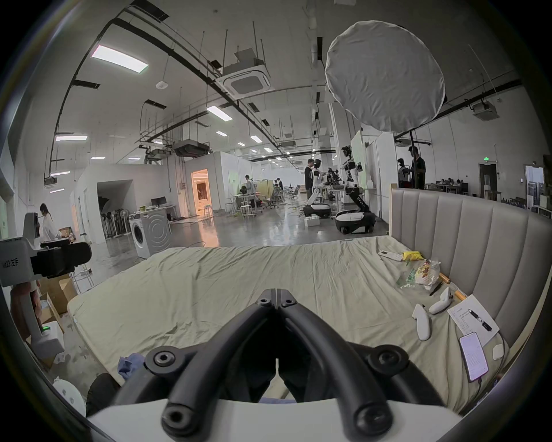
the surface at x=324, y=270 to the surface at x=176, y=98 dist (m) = 7.4
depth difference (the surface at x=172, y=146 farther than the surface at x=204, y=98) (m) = 1.1
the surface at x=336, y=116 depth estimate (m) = 5.1
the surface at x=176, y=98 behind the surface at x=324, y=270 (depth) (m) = 3.6
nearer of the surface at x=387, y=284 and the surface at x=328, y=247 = surface at x=387, y=284
